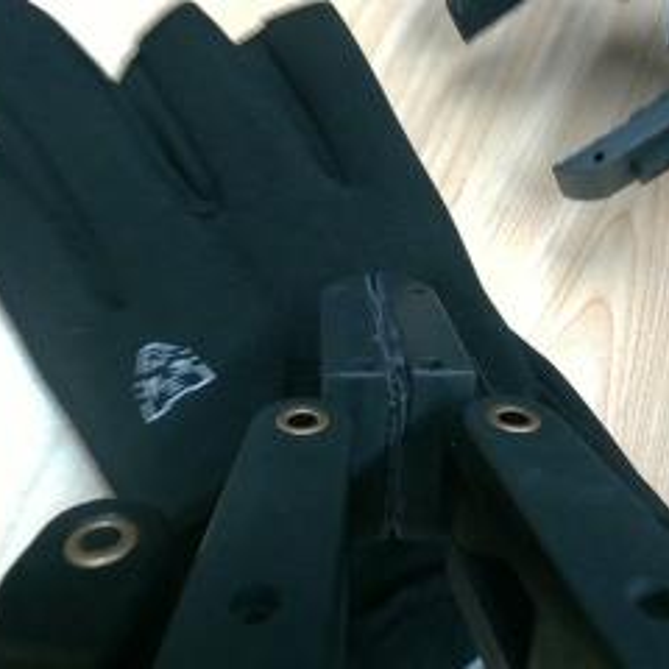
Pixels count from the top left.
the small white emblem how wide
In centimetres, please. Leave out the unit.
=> 1.6
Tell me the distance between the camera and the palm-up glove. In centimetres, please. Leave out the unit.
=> 17.6
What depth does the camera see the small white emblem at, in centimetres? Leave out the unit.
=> 14.6
